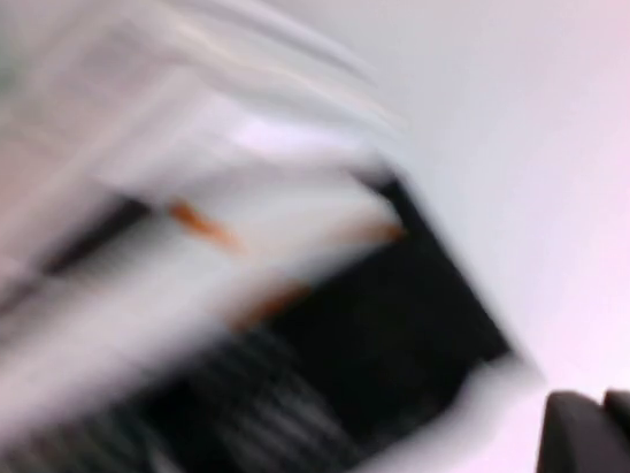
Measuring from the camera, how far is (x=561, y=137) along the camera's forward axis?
0.43 meters

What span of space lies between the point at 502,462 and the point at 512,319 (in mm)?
91

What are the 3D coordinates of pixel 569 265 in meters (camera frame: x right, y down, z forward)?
(0.156, 0.018, 0.428)

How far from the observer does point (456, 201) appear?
45.0cm

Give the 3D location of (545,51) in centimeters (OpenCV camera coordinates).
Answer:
(14.5, -11.6, 44.2)

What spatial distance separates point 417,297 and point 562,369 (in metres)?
0.10

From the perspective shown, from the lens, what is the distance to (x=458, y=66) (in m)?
0.45

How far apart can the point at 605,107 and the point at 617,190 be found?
5.2cm

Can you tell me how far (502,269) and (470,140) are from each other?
0.09 meters

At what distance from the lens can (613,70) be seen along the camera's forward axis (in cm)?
43.1

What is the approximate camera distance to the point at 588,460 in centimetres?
9.0

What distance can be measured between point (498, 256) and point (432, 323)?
0.203ft

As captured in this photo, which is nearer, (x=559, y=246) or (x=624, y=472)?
(x=624, y=472)

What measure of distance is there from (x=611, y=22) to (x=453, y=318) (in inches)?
8.12

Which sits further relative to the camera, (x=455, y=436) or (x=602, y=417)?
(x=455, y=436)

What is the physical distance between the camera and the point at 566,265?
0.43 m

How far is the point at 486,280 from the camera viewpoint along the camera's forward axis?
44.7 cm

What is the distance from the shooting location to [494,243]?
1.451 feet

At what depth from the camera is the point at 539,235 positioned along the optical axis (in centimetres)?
43.4

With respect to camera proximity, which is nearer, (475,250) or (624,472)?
(624,472)

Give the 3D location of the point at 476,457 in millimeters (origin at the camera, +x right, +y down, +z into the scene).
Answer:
(104, 143, 450)
